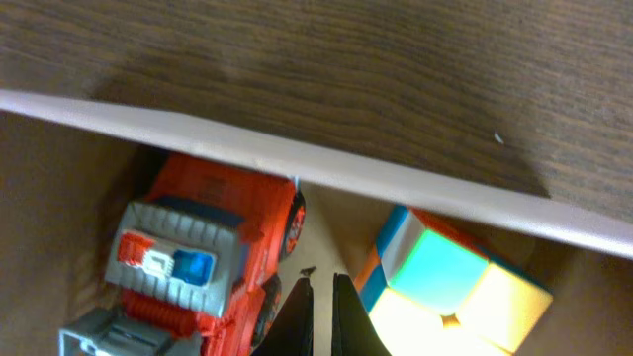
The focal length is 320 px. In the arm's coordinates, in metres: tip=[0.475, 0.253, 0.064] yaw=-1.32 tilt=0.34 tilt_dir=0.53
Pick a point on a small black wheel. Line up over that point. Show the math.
Small black wheel: pixel (298, 209)
Where the gripper would land: (327, 231)
Error right in the image ≈ -0.012 m
Error up in the image ≈ 0.015 m
Image right, in the arm's axes = (cos(yaw), sin(yaw)) = (cos(-1.32), sin(-1.32)) = (0.248, -0.969)
Image up, in the arm's axes = (-sin(yaw), cos(yaw)) = (0.969, 0.248)
Move = error right · image right + error up · image up = -0.012 · (0.248, -0.969) + 0.015 · (0.969, 0.248) = (0.012, 0.015) m
Target = tip + move = (0.475, 0.253) + (0.012, 0.015) = (0.487, 0.268) m
Length of the move = √(0.012² + 0.015²) = 0.019 m
Lined up to begin with (within 0.02 m)? 0.019 < 0.02, so yes
